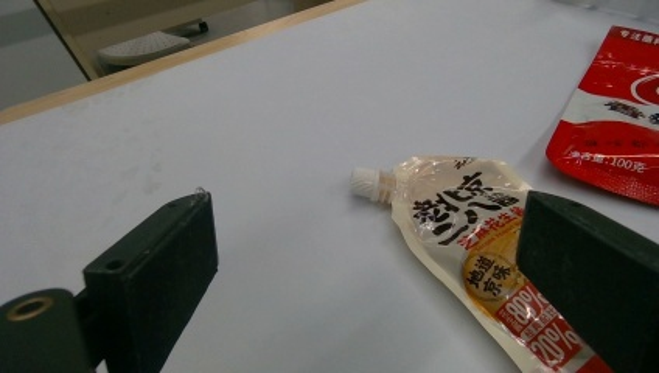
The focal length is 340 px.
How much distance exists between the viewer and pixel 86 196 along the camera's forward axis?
243 millimetres

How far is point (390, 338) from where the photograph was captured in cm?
16.0

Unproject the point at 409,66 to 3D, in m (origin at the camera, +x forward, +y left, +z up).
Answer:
(0.335, -0.079, 0.120)

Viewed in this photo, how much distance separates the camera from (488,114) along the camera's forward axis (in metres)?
0.271

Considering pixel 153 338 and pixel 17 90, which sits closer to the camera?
pixel 153 338

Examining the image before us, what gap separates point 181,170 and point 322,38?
0.238m

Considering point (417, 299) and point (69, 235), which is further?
point (69, 235)

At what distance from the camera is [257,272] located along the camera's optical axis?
0.190m

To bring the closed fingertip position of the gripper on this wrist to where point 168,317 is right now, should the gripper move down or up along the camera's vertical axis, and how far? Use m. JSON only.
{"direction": "down", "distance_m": 0.020}

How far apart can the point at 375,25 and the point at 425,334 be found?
0.363m

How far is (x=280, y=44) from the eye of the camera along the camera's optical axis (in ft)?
1.289

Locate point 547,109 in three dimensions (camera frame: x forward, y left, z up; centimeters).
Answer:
(26.9, -17.5, 6.2)

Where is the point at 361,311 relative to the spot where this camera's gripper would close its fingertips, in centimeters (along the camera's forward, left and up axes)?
(5.6, -0.6, -5.6)

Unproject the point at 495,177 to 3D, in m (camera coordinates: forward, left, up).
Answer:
(0.215, -0.106, 0.005)

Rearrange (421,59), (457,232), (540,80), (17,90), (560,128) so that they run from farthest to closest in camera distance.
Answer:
(17,90) → (421,59) → (540,80) → (560,128) → (457,232)

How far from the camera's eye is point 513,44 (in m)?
0.348

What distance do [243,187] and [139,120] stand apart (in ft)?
0.481

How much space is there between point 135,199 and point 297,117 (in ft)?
0.457

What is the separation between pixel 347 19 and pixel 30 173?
36.6 centimetres

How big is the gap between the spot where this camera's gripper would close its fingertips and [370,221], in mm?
97

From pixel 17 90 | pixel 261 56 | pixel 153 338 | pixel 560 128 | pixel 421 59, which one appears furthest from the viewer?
pixel 17 90

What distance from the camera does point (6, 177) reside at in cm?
26.5

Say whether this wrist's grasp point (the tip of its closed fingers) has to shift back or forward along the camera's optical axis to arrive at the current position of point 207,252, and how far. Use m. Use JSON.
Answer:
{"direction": "back", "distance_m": 0.026}

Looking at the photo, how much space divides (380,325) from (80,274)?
0.580 ft

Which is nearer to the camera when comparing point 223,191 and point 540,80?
point 223,191

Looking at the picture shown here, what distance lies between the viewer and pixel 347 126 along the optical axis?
0.903ft

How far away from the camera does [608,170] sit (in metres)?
0.200
